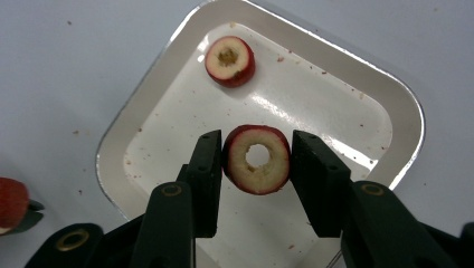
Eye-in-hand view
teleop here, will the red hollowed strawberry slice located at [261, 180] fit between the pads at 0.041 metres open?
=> yes
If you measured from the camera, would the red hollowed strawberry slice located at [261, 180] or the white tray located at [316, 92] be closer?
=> The red hollowed strawberry slice is nearer the lens.
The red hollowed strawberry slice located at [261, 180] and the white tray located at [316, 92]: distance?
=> roughly 8.1 centimetres
